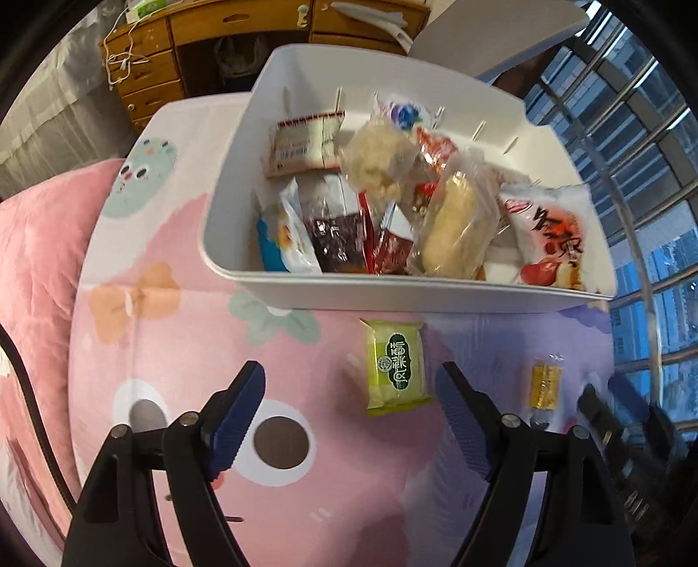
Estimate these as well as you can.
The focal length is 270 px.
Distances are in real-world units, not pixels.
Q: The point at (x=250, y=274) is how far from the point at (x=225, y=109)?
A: 28.0 centimetres
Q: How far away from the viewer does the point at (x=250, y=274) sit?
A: 10.8 centimetres
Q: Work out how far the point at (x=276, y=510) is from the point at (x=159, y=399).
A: 12.5 centimetres
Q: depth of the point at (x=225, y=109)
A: 24.6 centimetres
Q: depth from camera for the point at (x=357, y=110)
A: 25.5 centimetres
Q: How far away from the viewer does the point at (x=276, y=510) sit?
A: 15.1 centimetres
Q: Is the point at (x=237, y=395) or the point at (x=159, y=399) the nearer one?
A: The point at (x=237, y=395)
